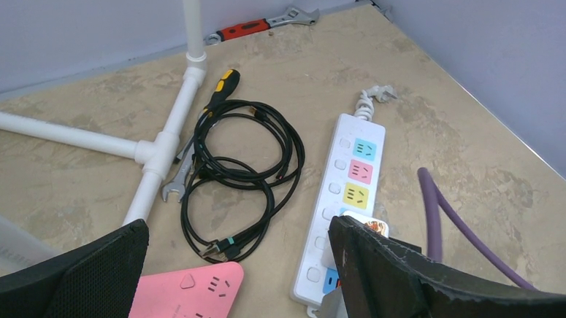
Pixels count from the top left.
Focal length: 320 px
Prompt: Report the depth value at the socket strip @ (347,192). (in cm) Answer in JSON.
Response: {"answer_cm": 43.7}

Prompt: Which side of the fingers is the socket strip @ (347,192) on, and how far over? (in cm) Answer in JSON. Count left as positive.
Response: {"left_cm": -12.9}

